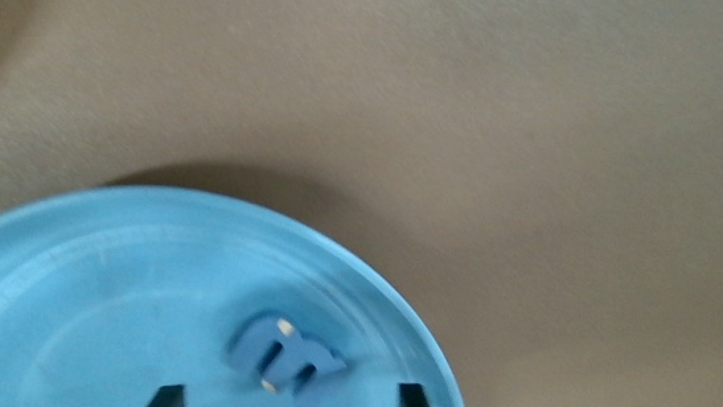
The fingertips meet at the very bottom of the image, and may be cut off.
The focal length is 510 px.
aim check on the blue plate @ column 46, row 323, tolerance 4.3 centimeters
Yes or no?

no

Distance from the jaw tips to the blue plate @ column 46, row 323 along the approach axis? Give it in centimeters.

The blue plate @ column 46, row 323: 1.1 centimeters.

